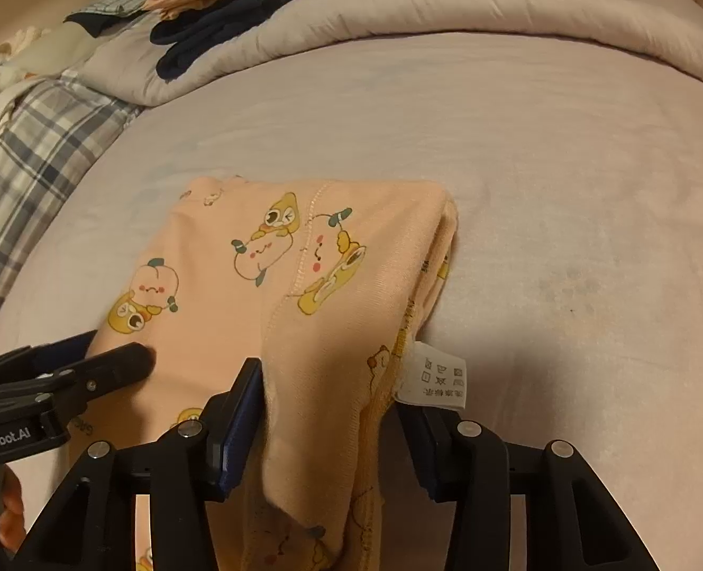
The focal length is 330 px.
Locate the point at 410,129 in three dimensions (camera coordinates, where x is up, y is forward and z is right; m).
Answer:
(0.110, 0.209, 0.043)

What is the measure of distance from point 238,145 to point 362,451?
0.931 feet

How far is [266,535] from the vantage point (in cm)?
7.4

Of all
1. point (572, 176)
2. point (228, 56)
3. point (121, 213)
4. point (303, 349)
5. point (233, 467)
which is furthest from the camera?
point (228, 56)

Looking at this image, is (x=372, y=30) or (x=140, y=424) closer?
(x=140, y=424)

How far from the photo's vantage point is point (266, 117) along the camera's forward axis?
0.290 metres

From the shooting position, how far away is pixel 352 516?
0.259 ft

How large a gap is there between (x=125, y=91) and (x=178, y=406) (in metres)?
0.733

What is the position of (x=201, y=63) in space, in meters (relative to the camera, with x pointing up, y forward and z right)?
(0.396, 0.429, -0.261)

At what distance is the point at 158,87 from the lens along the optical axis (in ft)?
1.558

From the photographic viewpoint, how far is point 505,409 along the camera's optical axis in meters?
0.103

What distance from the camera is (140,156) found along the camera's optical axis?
375mm

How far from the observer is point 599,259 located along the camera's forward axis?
0.390ft

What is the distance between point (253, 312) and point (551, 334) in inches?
4.89

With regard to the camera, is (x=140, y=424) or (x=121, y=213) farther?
(x=121, y=213)

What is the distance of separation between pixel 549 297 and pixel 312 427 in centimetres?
10.7

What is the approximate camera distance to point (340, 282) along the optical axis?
106mm
